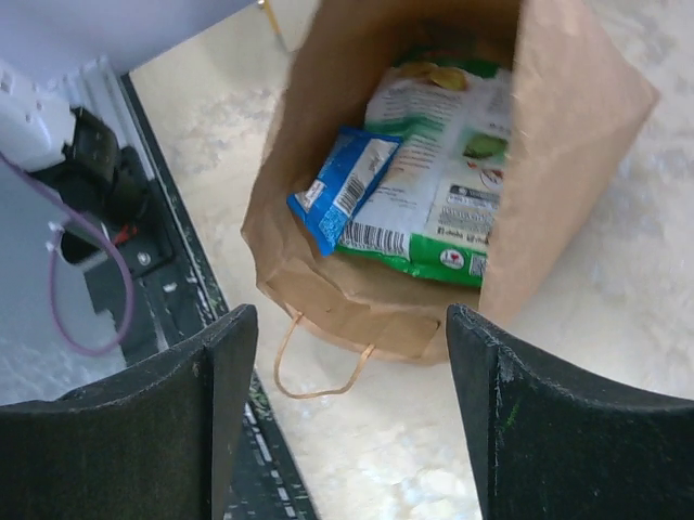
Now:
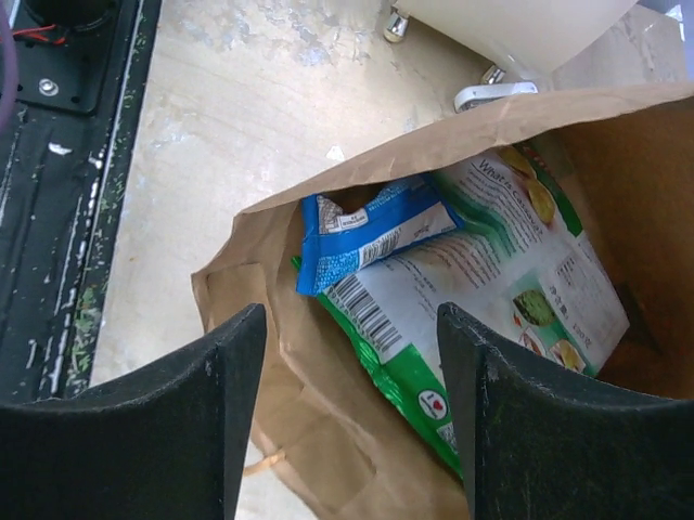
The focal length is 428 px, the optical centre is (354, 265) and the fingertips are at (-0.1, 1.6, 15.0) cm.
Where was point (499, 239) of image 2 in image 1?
[425, 127]
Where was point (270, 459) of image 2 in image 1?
[365, 353]
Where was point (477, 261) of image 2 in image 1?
[419, 152]
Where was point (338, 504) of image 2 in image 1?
[420, 351]
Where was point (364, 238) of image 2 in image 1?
[332, 195]
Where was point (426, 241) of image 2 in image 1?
[386, 167]
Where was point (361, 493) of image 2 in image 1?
[434, 337]
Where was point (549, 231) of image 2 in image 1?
[466, 92]
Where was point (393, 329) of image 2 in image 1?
[396, 234]
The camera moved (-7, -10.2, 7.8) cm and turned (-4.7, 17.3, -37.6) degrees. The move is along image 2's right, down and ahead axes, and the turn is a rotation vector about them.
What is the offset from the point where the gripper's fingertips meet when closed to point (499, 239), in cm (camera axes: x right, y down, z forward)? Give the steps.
In image 1: (425, 127)
Lens distortion: small
Without the rotation = (425, 127) rotated by (4.7, -17.3, 37.6) degrees = (384, 126)
Shift in x = 384 - 499 = -115 px
Pixels from centre = 384 - 354 = 30 px
Depth = (focal length * move right - pixels from centre * move ahead) / shift = (428 * (-7) - 30 * 7.8) / (-115) = (-2996 - 234) / (-115) = -3230 / (-115) = 28.1 cm
Right of the camera = (x - centre x) * depth / focal length = (499 - 354) * 28.1 / 428 = 9.5 cm
Down from the camera = (y - centre y) * depth / focal length = (239 - 265) * 28.1 / 428 = -1.7 cm
From the fingertips = (right, down, depth) - fingertips = (9.5, -1.7, 28.1) - (-0.1, 1.6, 15.0) = (9.6, -3.3, 13.1) cm
Between the fingers? no
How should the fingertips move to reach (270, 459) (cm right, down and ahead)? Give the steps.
In image 1: (365, 353)
Lens distortion: small
Without the rotation = (365, 353) rotated by (4.7, -17.3, 37.6) degrees = (194, 269)
Shift in y = 269 - 459 = -190 px
Pixels from centre = 269 - 265 = 4 px
Depth = (focal length * move down - pixels from centre * move ahead) / shift = (428 * (-10.2) - 4 * 7.8) / (-190) = (-4365.6 - 31.2) / (-190) = -4396.8 / (-190) = 23.1 cm
Right of the camera = (x - centre x) * depth / focal length = (270 - 354) * 23.1 / 428 = -4.5 cm
Down from the camera = (y - centre y) * depth / focal length = (459 - 265) * 23.1 / 428 = 10.5 cm
From the fingertips = (right, down, depth) - fingertips = (-4.5, 10.5, 23.1) - (-0.1, 1.6, 15.0) = (-4.4, 8.9, 8.1) cm
Between the fingers? no
